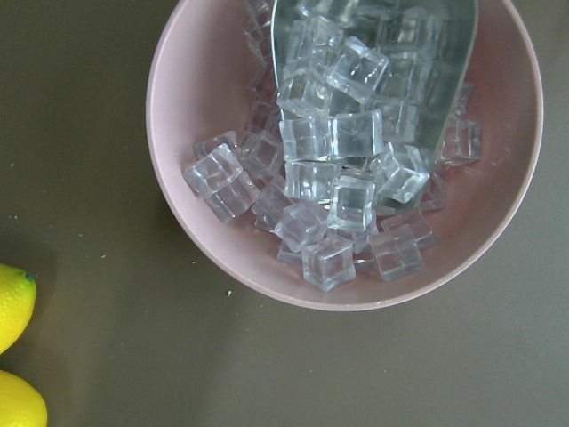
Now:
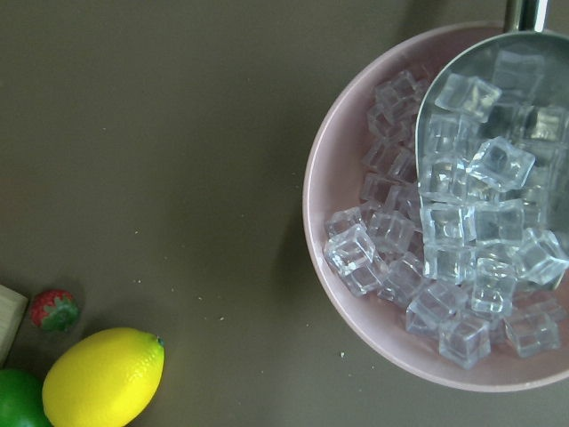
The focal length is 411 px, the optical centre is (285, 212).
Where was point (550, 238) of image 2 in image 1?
[414, 154]
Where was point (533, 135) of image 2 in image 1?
[395, 40]
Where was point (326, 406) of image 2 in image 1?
[213, 346]
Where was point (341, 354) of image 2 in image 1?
[229, 293]
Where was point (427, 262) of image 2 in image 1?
[290, 182]
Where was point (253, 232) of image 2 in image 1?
[138, 165]
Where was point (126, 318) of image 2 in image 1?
[2, 256]
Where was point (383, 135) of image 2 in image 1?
[260, 54]
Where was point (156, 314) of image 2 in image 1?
[34, 252]
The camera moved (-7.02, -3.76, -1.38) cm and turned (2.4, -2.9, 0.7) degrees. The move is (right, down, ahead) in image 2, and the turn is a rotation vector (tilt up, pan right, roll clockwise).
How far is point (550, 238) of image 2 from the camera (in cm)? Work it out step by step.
Match in image 1: (414, 154)
Lens distortion: small
Corrected for the turn = (414, 154) rotated by (-2.4, 2.9, -0.7) degrees = (436, 169)
Parallax in x = 436 - 550 = -114 px
Pixels from centre = 436 - 285 = 151 px
Depth = (focal length * move right - pixels from centre * move ahead) / parallax = (411 * (-7.02) - 151 * (-1.38)) / (-114) = (-2885.22 - (-208.38)) / (-114) = -2676.84 / (-114) = 23.5 cm
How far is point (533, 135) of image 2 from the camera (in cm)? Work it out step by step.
Match in image 1: (395, 40)
Lens distortion: small
Corrected for the turn = (395, 40) rotated by (-2.4, 2.9, -0.7) degrees = (414, 56)
Parallax in x = 414 - 533 = -119 px
Pixels from centre = 414 - 285 = 129 px
Depth = (focal length * move right - pixels from centre * move ahead) / parallax = (411 * (-7.02) - 129 * (-1.38)) / (-119) = (-2885.22 - (-178.02)) / (-119) = -2707.2 / (-119) = 22.7 cm
